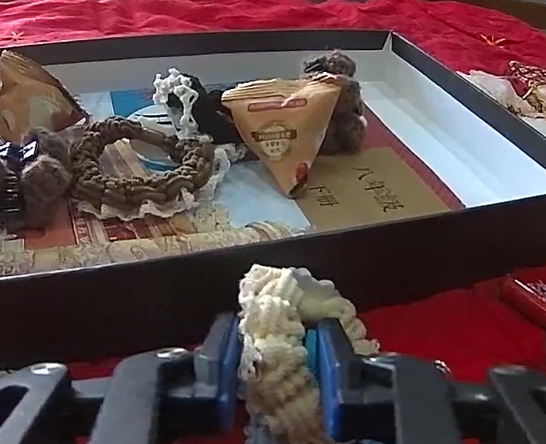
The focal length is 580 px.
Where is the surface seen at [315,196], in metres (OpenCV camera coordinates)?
(0.020, -0.012, 0.274)

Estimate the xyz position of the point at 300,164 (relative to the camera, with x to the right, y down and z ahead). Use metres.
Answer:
(0.013, -0.027, 0.271)

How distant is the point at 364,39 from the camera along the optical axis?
394mm

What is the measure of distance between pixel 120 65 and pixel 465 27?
1.271 ft

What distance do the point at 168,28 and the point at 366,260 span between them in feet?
1.12

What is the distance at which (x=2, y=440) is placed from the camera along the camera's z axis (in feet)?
0.23

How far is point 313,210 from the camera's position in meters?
0.26

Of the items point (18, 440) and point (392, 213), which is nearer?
point (18, 440)

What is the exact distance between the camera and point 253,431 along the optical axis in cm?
15.3

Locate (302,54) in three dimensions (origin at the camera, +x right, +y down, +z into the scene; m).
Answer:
(0.020, -0.114, 0.381)

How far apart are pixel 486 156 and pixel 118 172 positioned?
20.2 centimetres

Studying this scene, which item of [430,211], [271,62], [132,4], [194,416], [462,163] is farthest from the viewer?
[132,4]

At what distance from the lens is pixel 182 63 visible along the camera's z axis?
354 millimetres

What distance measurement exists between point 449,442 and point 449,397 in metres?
0.02

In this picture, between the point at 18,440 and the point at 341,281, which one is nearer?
the point at 18,440

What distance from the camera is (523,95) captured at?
0.43 metres

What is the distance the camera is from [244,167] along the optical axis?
0.29 m

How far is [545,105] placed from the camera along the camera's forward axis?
415mm

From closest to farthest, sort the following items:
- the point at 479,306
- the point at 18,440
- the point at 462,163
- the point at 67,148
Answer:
1. the point at 18,440
2. the point at 479,306
3. the point at 67,148
4. the point at 462,163

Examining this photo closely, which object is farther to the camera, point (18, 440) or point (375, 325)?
point (375, 325)

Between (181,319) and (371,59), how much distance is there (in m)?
0.28

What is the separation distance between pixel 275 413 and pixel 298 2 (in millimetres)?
495

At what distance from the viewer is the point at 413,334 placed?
21.3cm
